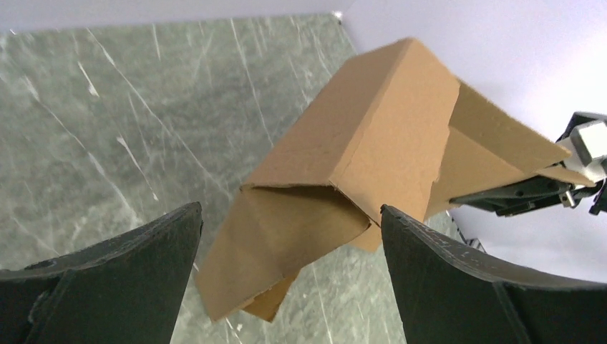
finger-to-box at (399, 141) gap: 9 cm.
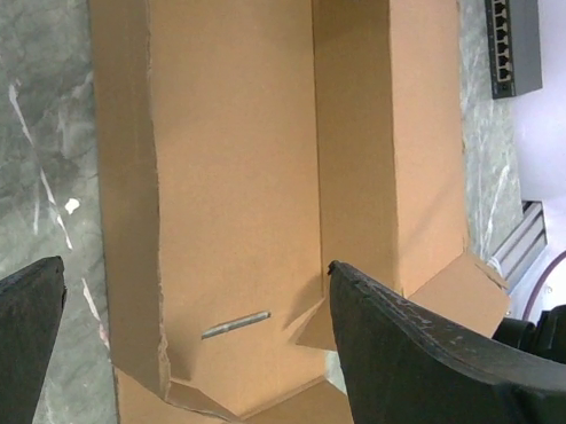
finger-to-box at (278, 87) gap: 22 cm.
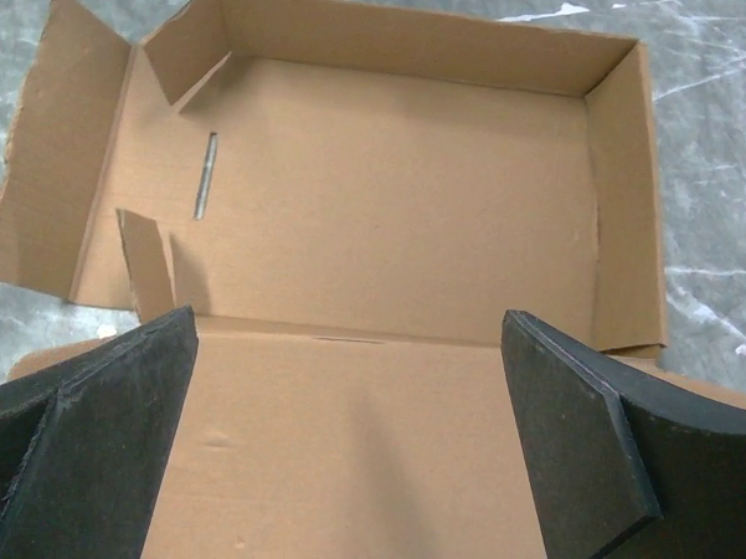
finger-to-box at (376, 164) gap: 22 cm.
